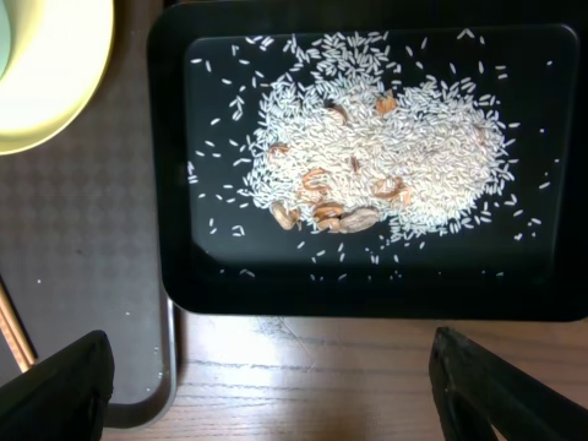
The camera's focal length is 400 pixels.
measured depth of the spot at 145,213: 27.9 cm
the spot at 511,385 distance to camera: 6.5 cm
farther of the spot at 207,365 and the spot at 212,58: The spot at 207,365
the spot at 96,304 range from camera: 29.3 cm
the spot at 469,28 depth (from camera): 25.3 cm
depth to the spot at 561,108: 26.2 cm
